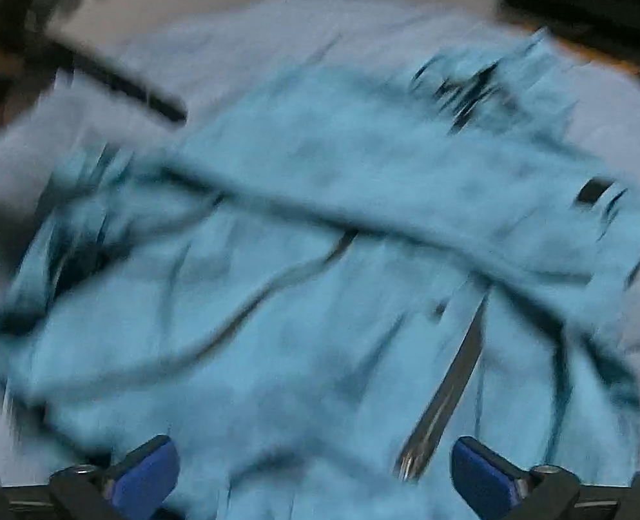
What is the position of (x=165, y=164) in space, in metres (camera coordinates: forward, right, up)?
(0.637, -0.210, 0.135)

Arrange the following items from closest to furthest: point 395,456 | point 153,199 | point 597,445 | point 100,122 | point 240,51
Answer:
point 597,445 < point 395,456 < point 153,199 < point 100,122 < point 240,51

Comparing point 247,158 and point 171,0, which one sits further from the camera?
point 171,0

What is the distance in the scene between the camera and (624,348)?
1.292ft

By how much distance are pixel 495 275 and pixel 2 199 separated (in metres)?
0.60

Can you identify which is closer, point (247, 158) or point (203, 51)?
point (247, 158)

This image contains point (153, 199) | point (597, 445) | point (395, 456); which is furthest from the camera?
point (153, 199)

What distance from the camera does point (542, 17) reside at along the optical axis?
180.3cm

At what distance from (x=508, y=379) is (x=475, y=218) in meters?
0.21

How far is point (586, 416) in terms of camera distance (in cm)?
27.8

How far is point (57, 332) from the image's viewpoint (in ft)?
1.05

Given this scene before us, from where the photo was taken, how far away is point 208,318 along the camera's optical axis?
0.42 m

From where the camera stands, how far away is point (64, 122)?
2.468ft

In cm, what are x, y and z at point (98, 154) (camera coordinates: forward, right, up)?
(61.1, -30.1, 15.3)

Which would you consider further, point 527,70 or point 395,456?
point 527,70

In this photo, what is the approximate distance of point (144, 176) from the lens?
634 mm

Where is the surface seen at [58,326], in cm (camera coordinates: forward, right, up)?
(32.6, -19.6, -4.4)

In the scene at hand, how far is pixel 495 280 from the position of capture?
0.44m

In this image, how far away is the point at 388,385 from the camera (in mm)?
353

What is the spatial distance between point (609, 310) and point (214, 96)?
0.72 m

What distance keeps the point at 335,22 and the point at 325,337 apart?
1074 millimetres

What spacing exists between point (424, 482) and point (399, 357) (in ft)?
0.33

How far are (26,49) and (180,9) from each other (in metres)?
2.00
